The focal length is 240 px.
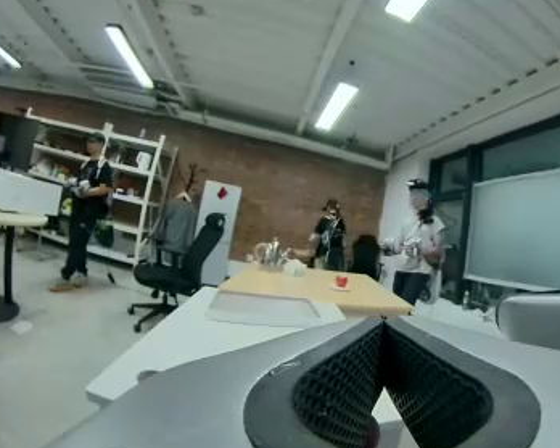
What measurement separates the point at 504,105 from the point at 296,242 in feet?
12.117

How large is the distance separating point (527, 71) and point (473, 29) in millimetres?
767

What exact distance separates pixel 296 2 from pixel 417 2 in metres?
1.074

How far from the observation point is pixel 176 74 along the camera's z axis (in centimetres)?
313.9

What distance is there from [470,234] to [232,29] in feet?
11.930

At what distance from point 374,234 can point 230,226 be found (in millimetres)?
2596

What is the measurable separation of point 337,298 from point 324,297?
0.227 feet

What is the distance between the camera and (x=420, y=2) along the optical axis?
0.939 meters

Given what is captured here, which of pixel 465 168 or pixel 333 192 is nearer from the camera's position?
pixel 465 168

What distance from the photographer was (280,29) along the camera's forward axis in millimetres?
2002

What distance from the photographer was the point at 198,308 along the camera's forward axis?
89.6 cm

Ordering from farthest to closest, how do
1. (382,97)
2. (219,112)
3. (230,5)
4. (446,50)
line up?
(219,112)
(382,97)
(230,5)
(446,50)

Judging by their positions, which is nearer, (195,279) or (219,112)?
(195,279)

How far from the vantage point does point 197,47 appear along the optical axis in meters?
2.645

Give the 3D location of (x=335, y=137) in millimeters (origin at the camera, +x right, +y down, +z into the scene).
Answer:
(970, -1621, 4351)

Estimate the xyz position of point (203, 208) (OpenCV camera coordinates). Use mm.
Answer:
(-1095, -205, 3683)

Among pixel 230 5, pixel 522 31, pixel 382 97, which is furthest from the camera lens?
pixel 382 97

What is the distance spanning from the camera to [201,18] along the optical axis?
211.0cm

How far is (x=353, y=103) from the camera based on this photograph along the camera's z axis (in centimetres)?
298.6

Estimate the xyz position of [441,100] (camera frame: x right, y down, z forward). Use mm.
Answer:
(1804, -1478, 2198)

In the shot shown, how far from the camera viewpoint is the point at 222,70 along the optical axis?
3.031m

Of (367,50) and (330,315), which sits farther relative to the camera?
(367,50)

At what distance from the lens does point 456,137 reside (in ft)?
8.117
